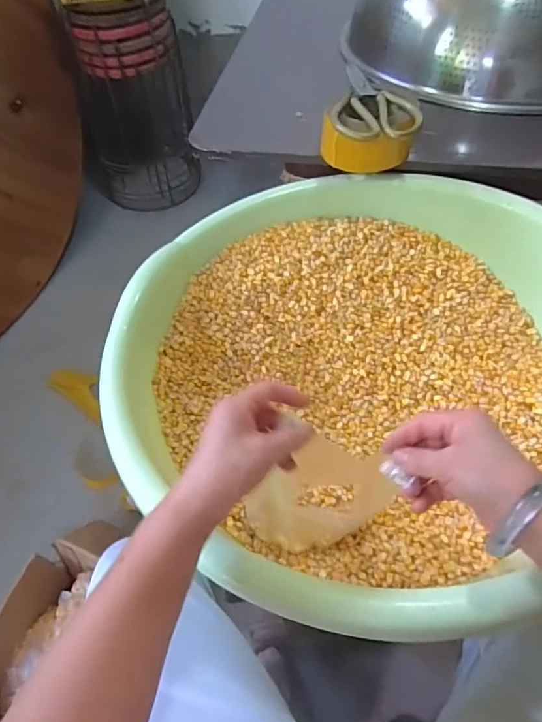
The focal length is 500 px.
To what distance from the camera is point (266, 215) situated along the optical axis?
704 millimetres

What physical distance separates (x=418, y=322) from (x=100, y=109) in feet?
3.937

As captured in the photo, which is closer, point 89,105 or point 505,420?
point 505,420

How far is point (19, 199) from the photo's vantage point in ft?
4.425

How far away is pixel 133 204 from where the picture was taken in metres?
1.691

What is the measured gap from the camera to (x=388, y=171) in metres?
0.685

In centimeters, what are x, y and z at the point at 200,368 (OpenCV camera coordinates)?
(-9.0, 0.9, 62.3)

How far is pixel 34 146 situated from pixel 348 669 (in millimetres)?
1484

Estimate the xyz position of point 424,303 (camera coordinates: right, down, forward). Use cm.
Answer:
(20.8, -7.9, 68.7)

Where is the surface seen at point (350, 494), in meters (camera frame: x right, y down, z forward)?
(0.090, 0.153, 0.574)

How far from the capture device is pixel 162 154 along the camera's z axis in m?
1.573

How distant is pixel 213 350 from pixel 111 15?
3.605 ft

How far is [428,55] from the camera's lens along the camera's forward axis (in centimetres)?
85.7

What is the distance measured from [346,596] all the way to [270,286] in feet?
1.341

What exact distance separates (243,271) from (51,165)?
1.060 meters

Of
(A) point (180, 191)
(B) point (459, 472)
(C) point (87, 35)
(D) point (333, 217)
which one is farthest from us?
(A) point (180, 191)

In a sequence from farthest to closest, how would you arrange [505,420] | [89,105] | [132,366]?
[89,105] > [505,420] > [132,366]

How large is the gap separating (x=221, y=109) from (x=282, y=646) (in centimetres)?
88.6

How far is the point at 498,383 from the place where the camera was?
650 millimetres

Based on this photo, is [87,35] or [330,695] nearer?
[330,695]

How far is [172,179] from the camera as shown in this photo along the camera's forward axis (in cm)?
164.7

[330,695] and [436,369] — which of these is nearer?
[436,369]

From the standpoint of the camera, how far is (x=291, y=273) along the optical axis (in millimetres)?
686
